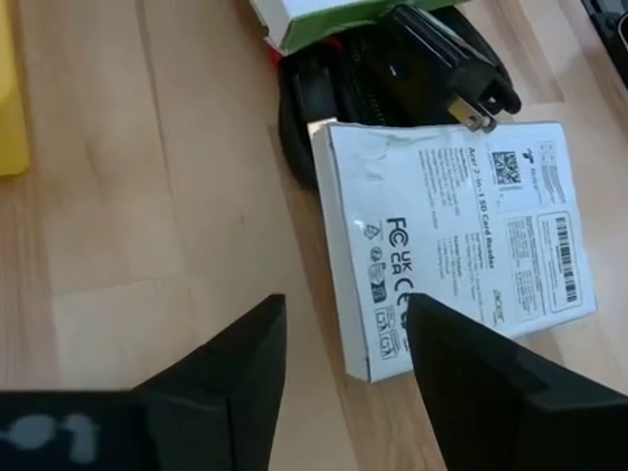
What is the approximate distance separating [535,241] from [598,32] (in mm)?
197

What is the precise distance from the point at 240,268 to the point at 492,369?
110 millimetres

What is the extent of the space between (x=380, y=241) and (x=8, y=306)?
4.83 inches

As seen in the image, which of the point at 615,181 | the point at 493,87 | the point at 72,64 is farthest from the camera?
the point at 615,181

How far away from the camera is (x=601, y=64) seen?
267mm

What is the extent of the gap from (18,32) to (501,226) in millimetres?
203

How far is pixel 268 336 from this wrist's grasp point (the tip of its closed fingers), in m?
0.036

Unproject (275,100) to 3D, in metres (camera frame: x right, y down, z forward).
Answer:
(-0.017, -0.060, 0.189)

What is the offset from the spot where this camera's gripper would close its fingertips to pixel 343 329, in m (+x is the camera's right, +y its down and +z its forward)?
(0.000, 0.013, 0.040)

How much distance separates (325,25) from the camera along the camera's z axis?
0.161 metres

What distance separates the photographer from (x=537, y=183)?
0.571ft

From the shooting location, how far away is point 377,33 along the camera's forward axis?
0.174 metres

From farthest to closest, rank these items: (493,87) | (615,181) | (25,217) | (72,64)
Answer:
(615,181) → (493,87) → (72,64) → (25,217)

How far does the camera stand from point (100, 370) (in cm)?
13.7

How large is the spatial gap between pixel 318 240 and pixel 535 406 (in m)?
0.123

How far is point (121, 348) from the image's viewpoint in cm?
14.1

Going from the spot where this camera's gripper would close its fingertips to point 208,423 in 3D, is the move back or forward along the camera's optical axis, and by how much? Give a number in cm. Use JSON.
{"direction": "back", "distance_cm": 6.2}

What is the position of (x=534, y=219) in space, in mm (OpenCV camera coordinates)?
(90, -7, 172)

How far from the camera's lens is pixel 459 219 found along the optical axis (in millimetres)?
157

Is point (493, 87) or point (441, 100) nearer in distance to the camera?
point (441, 100)

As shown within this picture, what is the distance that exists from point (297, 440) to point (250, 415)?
0.306 feet

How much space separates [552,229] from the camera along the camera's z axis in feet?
0.575

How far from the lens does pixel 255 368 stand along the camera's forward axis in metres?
0.069

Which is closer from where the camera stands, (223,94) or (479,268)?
(479,268)

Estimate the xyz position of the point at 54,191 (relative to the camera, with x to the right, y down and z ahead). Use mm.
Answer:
(-92, -16, 150)

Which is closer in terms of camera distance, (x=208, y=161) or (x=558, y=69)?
(x=208, y=161)

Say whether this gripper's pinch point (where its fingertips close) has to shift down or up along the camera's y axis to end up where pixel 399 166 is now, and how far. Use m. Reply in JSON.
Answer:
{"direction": "up", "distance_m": 0.044}
